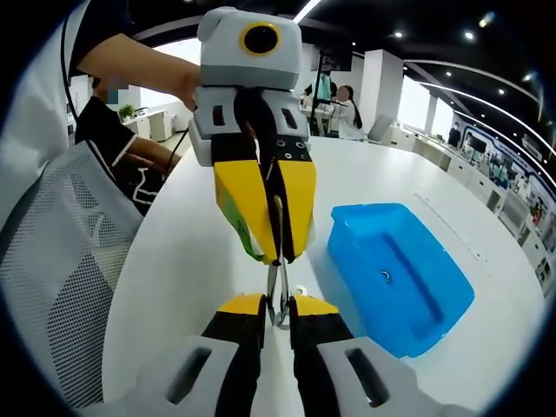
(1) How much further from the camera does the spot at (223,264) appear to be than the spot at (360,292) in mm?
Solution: 39
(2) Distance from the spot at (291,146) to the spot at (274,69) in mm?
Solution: 70
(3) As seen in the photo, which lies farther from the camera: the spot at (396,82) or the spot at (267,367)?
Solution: spot at (396,82)
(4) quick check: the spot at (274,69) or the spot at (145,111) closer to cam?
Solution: spot at (274,69)
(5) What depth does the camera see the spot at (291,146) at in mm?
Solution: 100
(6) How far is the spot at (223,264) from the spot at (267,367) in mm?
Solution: 115
